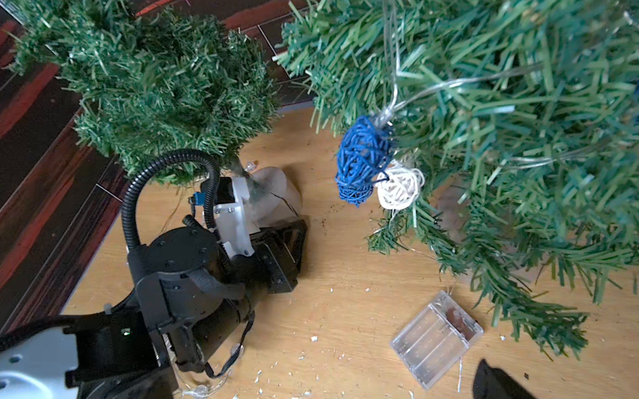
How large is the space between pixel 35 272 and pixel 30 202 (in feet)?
0.44

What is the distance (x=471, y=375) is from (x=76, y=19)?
0.45 m

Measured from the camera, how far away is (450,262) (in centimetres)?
25.1

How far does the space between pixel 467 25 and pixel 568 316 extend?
16.2 centimetres

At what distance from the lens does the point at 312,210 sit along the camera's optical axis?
482 mm

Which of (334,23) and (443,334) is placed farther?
(443,334)

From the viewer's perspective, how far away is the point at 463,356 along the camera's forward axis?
303mm

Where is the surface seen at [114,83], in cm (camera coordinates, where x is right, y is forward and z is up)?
(-19.9, 31.1, 10.4)

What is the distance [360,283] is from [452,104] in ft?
0.97

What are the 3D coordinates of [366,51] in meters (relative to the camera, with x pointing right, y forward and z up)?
(0.022, 0.151, 0.065)

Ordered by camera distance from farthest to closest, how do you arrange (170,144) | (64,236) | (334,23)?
(64,236) → (170,144) → (334,23)

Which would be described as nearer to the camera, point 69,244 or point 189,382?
point 189,382

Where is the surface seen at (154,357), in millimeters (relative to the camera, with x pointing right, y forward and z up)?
(-142, 270, -127)

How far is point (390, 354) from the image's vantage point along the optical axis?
33.1 centimetres

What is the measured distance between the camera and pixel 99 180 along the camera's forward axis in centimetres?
76.8

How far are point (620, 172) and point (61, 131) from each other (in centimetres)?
90.7

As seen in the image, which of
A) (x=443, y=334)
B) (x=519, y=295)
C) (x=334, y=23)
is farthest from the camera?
(x=443, y=334)

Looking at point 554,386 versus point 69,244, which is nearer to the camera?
point 554,386

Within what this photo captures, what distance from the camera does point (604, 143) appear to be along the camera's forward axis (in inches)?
5.03

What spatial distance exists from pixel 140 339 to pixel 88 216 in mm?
617

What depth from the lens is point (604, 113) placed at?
12.2cm

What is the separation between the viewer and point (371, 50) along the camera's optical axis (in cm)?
14.8

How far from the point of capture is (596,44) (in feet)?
0.36
